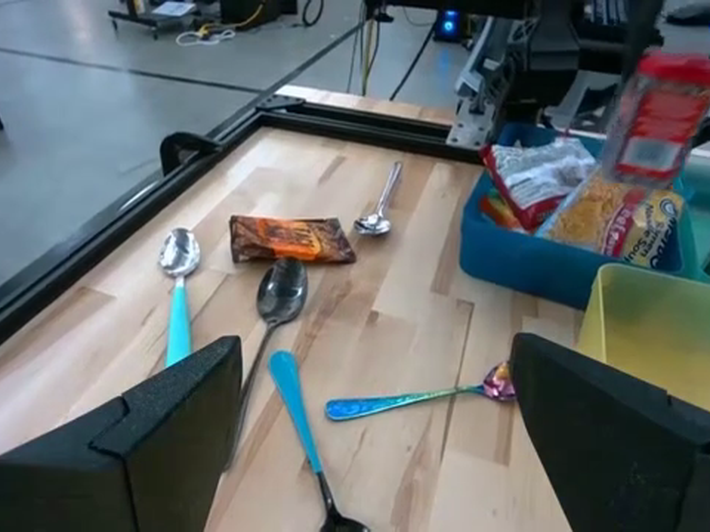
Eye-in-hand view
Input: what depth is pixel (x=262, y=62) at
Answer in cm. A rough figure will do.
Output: approx. 379 centimeters
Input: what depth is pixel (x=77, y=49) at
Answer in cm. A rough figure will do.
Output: approx. 388 centimeters
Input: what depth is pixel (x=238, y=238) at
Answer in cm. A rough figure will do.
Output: approx. 46 centimeters
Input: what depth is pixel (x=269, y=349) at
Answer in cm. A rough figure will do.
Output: approx. 39 centimeters
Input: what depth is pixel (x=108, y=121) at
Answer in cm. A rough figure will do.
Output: approx. 286 centimeters
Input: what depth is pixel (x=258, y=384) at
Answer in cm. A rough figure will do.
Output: approx. 36 centimeters
